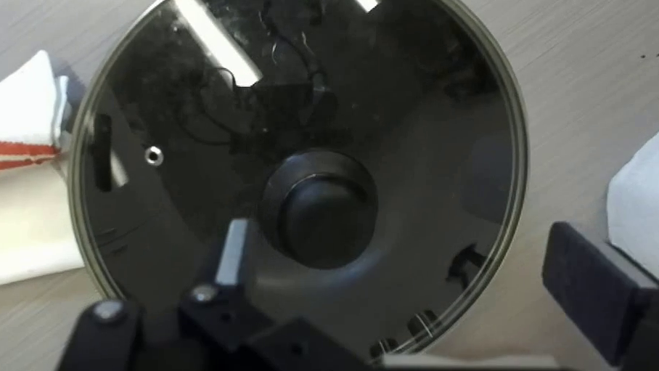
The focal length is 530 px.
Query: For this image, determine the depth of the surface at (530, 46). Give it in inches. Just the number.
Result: 15.5
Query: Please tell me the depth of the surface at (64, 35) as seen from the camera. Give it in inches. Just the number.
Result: 13.2
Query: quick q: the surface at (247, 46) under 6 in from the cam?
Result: No.
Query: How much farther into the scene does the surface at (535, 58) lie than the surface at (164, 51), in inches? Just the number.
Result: 5.6
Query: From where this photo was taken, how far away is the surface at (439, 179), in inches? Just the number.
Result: 12.5
